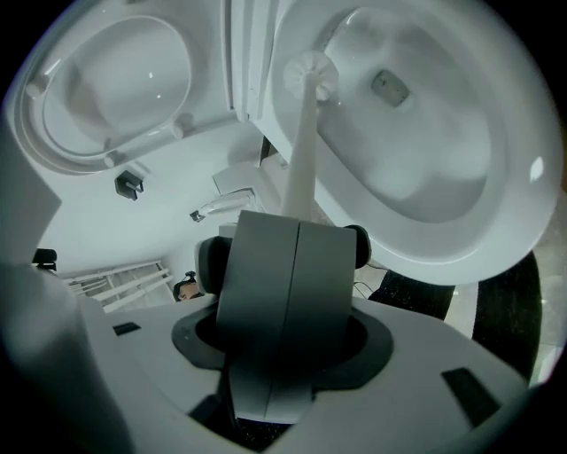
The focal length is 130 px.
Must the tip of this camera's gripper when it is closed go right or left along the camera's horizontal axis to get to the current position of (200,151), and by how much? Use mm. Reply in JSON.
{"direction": "left", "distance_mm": 568}

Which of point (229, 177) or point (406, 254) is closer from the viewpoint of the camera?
point (406, 254)

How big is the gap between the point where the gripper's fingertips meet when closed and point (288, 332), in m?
0.048

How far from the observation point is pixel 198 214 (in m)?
1.696

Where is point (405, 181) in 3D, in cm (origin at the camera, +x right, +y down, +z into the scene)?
(25.9, -9.5, 21.9)

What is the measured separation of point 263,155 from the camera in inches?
51.26

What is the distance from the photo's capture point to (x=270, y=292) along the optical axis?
2.65 inches

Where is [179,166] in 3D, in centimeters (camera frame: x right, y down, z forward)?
(-74.3, -43.0, 77.9)

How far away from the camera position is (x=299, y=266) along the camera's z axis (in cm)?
7.3

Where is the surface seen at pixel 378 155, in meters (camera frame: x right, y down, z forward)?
(0.220, -0.162, 0.249)

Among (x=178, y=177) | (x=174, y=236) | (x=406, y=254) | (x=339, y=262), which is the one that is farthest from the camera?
(x=174, y=236)

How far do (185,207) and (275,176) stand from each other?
1141 millimetres

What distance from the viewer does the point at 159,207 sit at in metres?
1.039

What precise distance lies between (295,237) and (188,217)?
6.754ft

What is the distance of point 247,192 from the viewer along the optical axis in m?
1.009

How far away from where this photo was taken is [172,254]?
2596mm

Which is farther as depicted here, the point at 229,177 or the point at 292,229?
the point at 229,177

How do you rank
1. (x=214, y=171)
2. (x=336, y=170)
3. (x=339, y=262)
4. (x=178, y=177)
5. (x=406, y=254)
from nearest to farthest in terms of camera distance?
(x=339, y=262)
(x=406, y=254)
(x=336, y=170)
(x=178, y=177)
(x=214, y=171)

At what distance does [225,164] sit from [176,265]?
285.8cm

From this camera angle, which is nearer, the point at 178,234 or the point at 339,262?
the point at 339,262

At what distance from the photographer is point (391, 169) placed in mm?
238

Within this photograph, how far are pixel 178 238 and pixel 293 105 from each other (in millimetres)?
2768

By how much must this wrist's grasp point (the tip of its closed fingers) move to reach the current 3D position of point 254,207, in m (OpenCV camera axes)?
(-0.232, -0.207, 1.013)

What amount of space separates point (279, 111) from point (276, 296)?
323mm

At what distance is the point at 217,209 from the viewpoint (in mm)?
1050

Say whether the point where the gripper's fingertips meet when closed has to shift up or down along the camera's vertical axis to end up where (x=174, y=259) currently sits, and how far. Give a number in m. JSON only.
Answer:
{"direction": "down", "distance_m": 0.720}

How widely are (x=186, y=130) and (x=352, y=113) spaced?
16.21 inches
